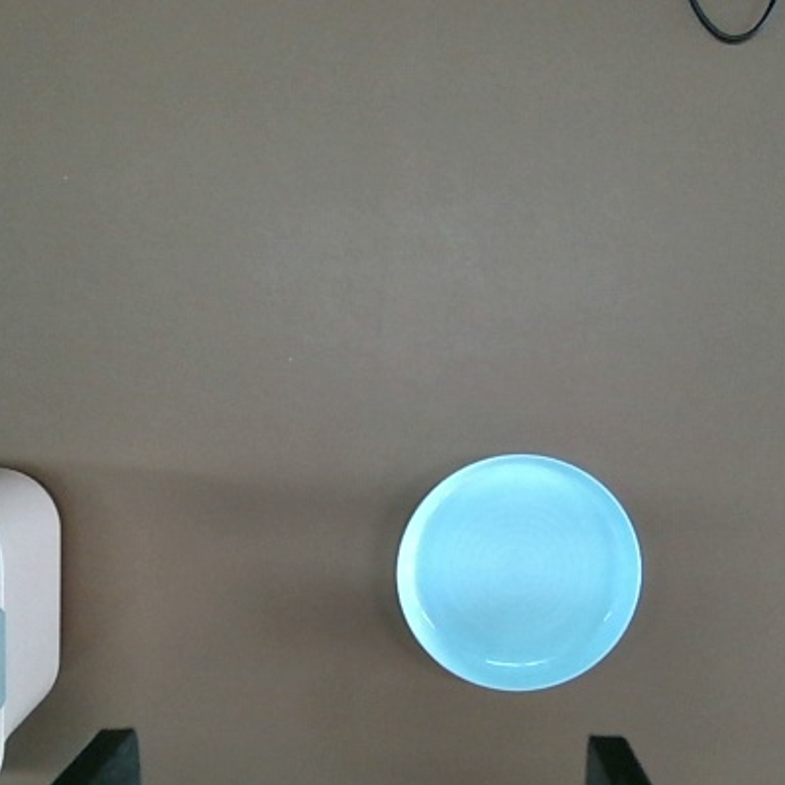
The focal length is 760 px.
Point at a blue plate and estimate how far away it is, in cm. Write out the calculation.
Position in the image: (518, 555)
Edge pixels: (398, 572), (640, 572)
Size in pixels = 640 − 398 = 242 px
Real size ≈ 18.2 cm
Depth = focal length × real size ÷ size in pixels = 760 × 18.2 ÷ 242 = 57.2 cm
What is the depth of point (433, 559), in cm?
58.9
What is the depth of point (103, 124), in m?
0.557
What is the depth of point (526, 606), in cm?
59.0
